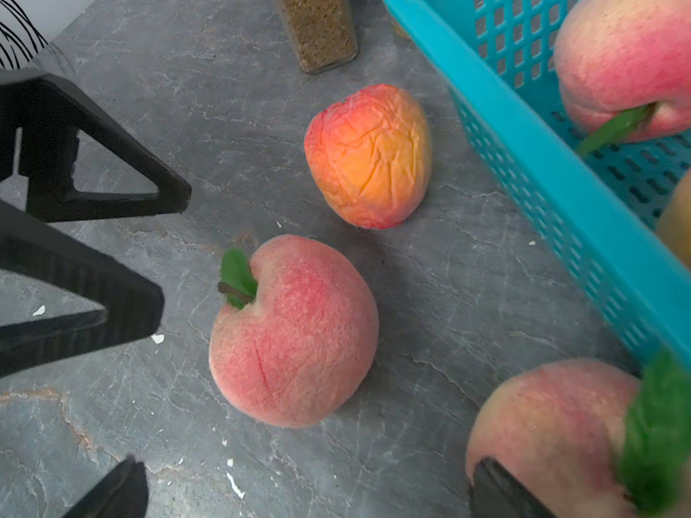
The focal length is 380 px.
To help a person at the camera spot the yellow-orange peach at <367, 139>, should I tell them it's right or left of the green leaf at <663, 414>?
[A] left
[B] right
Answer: A
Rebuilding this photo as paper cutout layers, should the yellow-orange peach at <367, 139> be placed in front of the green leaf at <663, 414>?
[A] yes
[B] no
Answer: B
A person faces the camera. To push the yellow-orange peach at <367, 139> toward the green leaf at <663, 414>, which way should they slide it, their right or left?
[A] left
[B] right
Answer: A
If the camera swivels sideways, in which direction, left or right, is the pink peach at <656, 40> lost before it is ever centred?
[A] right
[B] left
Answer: B
